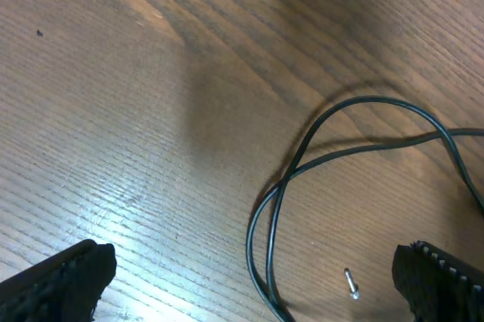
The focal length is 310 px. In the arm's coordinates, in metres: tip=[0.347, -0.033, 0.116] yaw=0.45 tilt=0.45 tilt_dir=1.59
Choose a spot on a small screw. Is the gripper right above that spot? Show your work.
Small screw: pixel (352, 285)
Where the gripper would land: (218, 190)
Gap right in the picture ≈ 0.104 m
Gap up in the picture ≈ -0.077 m
Picture right, in the arm's axes = (cos(yaw), sin(yaw)) = (cos(0.45), sin(0.45)) = (0.900, 0.435)
Picture up, in the arm's axes = (-sin(yaw), cos(yaw)) = (-0.435, 0.900)
Move = gap right × picture right + gap up × picture up = 0.104 × (0.900, 0.435) + (-0.077) × (-0.435, 0.900) = (0.127, -0.024) m
Target = tip + move = (0.347, -0.033) + (0.127, -0.024) = (0.474, -0.057) m
Distance to move = √(0.127² + (-0.024)²) = 0.129 m
Lined up (within 0.02 m)? 0.129 ≥ 0.02, so no
